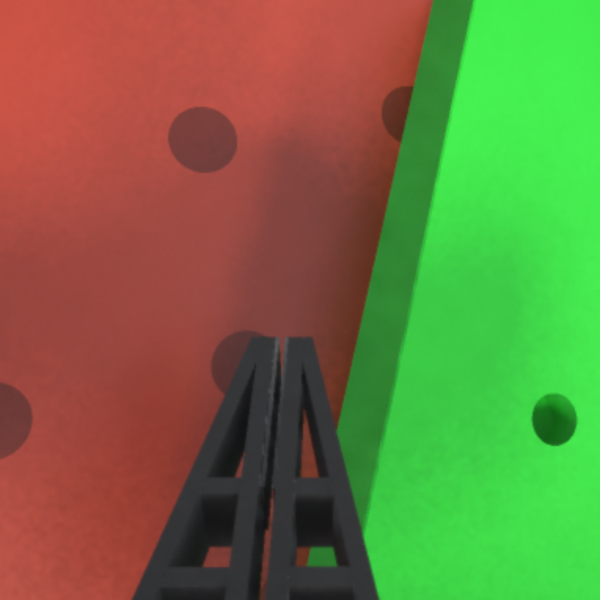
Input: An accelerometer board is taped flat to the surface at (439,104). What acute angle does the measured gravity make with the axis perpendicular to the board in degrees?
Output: Approx. 90 deg
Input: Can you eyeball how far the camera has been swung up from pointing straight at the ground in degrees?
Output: Approx. 15 deg
